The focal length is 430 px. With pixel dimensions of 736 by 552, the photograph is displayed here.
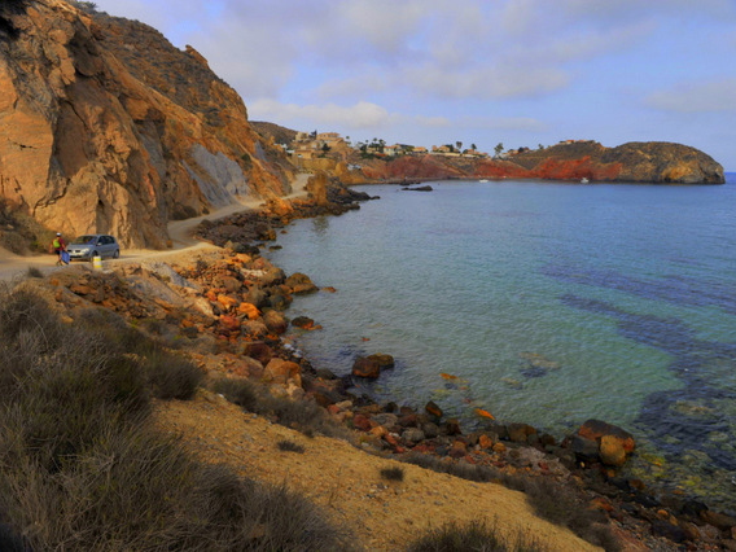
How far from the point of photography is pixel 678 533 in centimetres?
848

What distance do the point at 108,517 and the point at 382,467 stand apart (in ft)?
16.6

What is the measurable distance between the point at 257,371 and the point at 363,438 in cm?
385

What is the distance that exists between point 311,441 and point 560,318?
16.4 meters

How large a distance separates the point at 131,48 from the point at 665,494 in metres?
70.6

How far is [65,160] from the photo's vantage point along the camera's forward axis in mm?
21731

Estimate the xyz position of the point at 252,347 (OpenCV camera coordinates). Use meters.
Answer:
(-4.02, 2.51, 15.15)

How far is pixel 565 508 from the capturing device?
24.9ft

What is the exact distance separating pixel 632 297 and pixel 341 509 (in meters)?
23.9

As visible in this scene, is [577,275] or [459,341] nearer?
[459,341]

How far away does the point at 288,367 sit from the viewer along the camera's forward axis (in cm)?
1350

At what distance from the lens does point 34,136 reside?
2005 centimetres

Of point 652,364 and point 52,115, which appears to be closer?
point 652,364

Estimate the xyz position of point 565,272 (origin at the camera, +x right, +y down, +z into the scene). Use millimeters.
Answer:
(13864, -222, 29469)

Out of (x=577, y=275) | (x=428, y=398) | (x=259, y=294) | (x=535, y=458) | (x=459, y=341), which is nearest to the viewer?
(x=535, y=458)

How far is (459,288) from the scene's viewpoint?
2592cm

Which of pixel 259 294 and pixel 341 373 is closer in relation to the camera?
pixel 341 373

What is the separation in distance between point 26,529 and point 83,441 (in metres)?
1.19

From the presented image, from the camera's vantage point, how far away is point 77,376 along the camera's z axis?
195 inches

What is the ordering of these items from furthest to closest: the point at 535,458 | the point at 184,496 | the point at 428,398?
the point at 428,398 → the point at 535,458 → the point at 184,496

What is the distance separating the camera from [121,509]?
130 inches

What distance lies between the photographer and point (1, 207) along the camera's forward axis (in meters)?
19.1

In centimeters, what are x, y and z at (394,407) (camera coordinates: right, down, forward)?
(84, 405, 1318)
